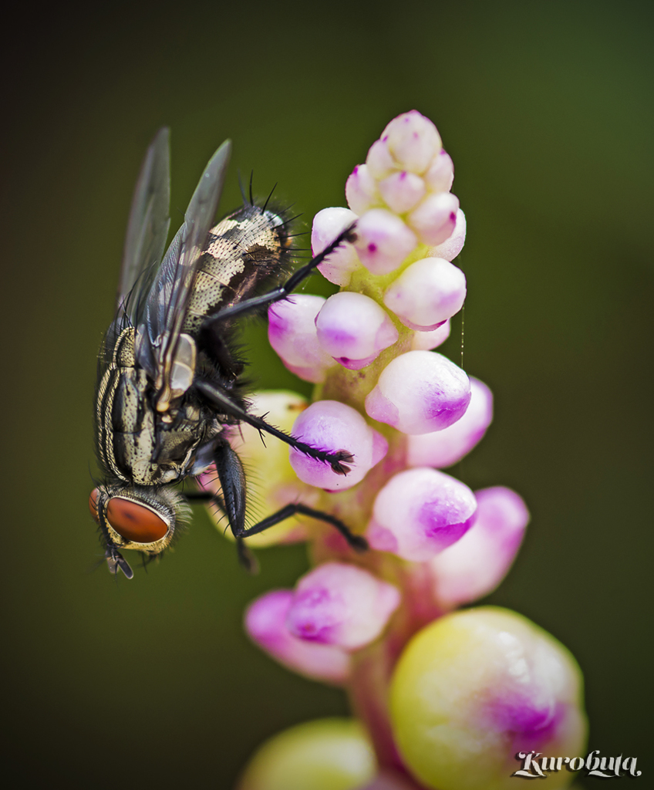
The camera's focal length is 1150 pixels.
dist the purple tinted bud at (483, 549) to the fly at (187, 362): 9 millimeters.
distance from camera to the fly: 29 millimeters.
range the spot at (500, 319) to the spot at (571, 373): 3 millimeters.
